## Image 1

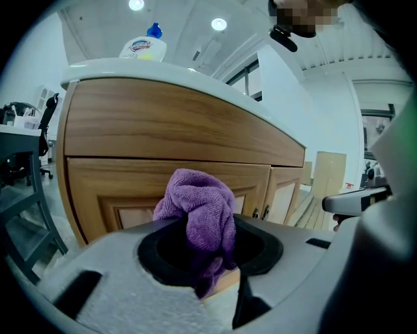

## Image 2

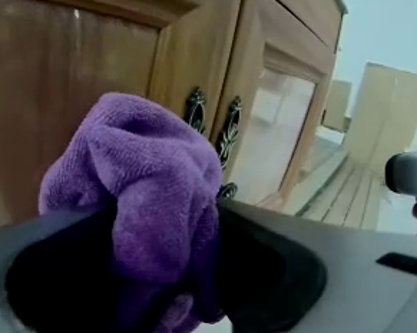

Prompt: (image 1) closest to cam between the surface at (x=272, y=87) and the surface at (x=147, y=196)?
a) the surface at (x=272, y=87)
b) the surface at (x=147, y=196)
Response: b)

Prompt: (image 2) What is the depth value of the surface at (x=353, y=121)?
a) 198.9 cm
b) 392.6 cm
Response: a)

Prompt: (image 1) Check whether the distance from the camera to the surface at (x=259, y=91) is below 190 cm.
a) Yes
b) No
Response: b)

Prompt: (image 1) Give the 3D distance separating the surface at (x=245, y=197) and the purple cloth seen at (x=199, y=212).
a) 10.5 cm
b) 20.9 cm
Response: a)

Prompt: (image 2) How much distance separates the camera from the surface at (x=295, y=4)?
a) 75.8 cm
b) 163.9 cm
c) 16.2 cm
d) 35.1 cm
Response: c)

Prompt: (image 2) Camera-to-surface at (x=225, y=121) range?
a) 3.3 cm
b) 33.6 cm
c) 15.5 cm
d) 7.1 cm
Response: c)

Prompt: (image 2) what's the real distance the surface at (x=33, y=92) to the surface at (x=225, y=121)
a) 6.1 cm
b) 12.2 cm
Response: b)

